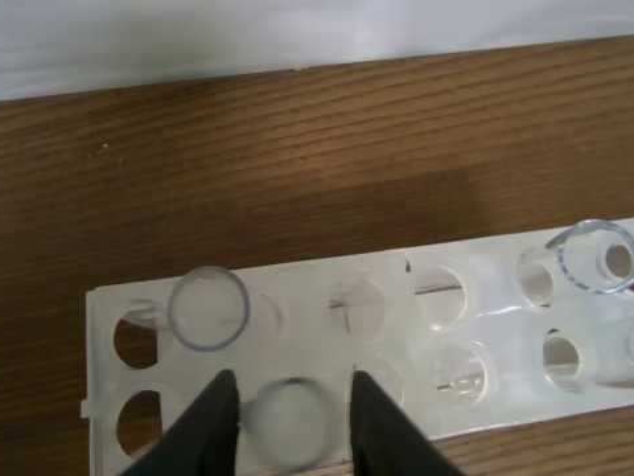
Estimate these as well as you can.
Along the viewing direction, how far away is point <31, 348>?
a) 9cm b) 20cm
b)
How far does the camera sit from point <521, 282>?
a) 7cm b) 14cm c) 28cm
b)
Which is nearer in depth, point <52, 168> or point <485, 127>?
a) point <52, 168> b) point <485, 127>
a)
From where this photo was taken, how far away is point <284, 164>?
a) 11cm b) 24cm
b)
From where the camera sits, does point <197, 380> lie nearer than point <163, 25>?
a) No b) Yes
b)
distance point <197, 380> and point <284, 164>
a) 8cm b) 15cm
b)
